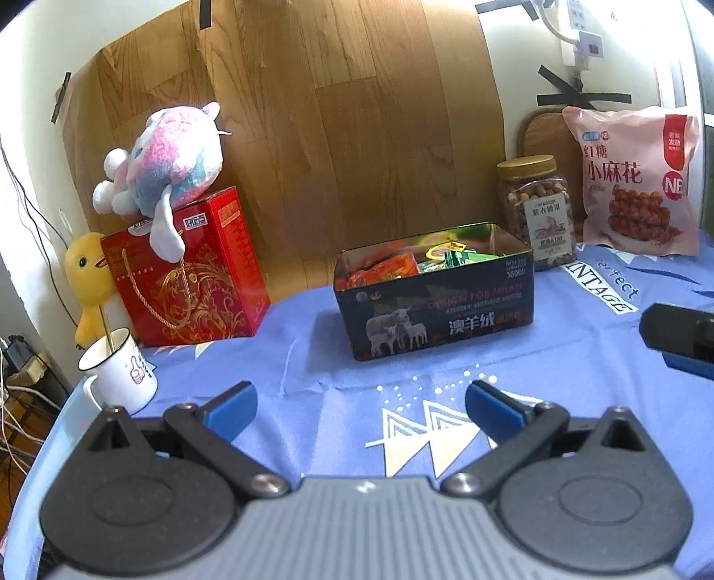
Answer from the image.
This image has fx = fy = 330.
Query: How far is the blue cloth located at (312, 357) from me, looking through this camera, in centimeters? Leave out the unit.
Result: 35.8
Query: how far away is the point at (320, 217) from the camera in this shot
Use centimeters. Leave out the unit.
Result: 49.0
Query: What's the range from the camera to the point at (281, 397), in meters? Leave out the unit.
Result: 0.313
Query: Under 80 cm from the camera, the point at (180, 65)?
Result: Yes.
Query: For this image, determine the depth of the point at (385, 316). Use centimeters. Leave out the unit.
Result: 31.9
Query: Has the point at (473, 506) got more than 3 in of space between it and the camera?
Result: No.
